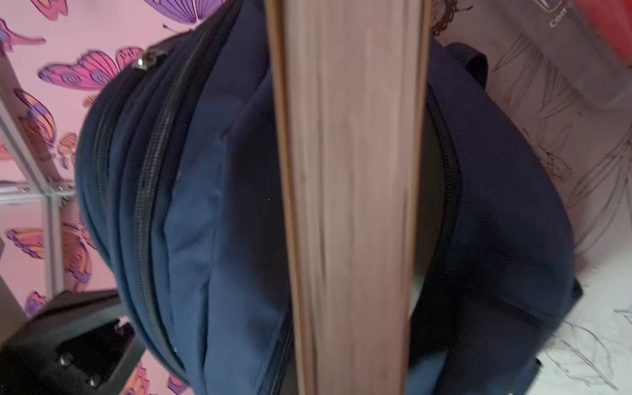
* **closest to lens, the spot at pixel (172, 241) or the spot at pixel (186, 7):** the spot at pixel (172, 241)
* **Euclidean the spot at pixel (172, 241)–the spot at pixel (186, 7):** 55 centimeters
* **the spot at pixel (174, 102) vs the spot at pixel (115, 31) nearer:** the spot at pixel (174, 102)
* **further back: the spot at pixel (47, 295) or the spot at pixel (600, 298):** the spot at pixel (47, 295)
